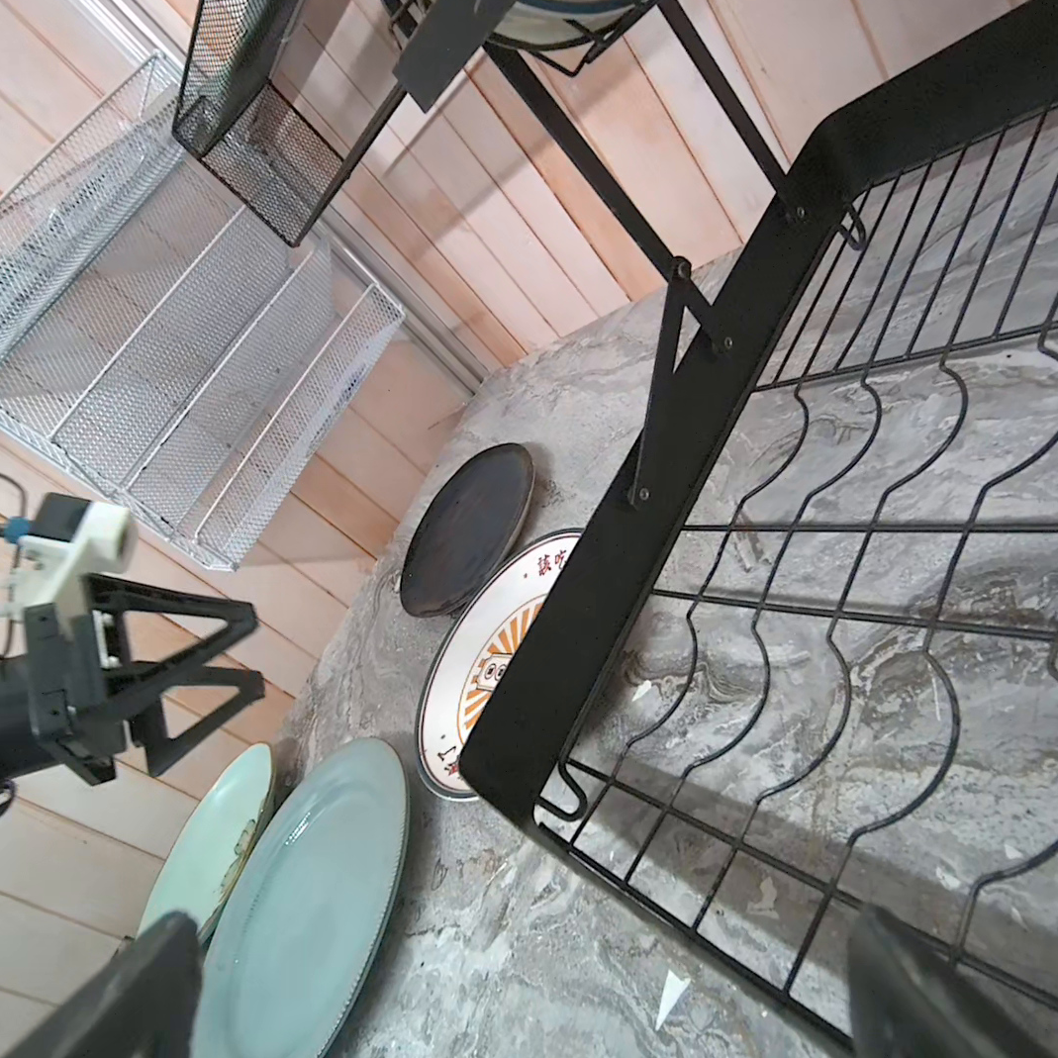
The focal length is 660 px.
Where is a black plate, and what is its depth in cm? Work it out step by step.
Location: (470, 523)
Opposite edges: (410, 615), (524, 447)
Size in pixels = √((524 − 410)² + (615 − 447)²) = 203 px
True size ≈ 17.2 cm
Depth = focal length × true size / size in pixels = 660 × 17.2 / 203 = 55.9 cm
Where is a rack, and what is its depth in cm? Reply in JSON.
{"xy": [160, 345], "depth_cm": 61.1}
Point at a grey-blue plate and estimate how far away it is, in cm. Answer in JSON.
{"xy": [305, 914], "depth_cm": 45.7}
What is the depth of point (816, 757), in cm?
25.4
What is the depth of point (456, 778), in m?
0.416
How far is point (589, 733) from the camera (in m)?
0.355
